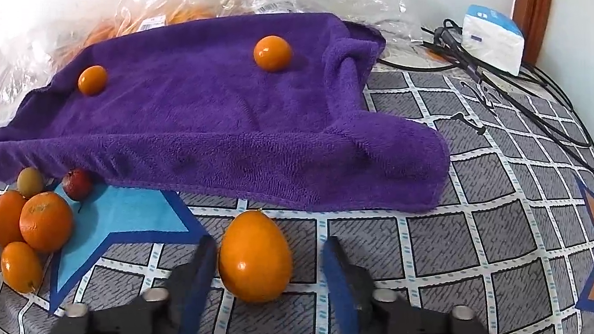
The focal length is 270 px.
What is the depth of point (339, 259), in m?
0.097
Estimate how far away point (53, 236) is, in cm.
12.2
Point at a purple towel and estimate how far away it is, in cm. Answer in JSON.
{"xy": [211, 120], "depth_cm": 19.0}
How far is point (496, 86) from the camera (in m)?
0.204
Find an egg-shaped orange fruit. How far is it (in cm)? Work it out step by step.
Location: (256, 256)
Edges: (219, 274), (288, 242)
Size in pixels = √((288 - 219)² + (274 - 242)²) = 76 px
True size ≈ 3.1 cm
Depth = focal length · true size / size in pixels = 270 · 3.1 / 76 = 11.0 cm
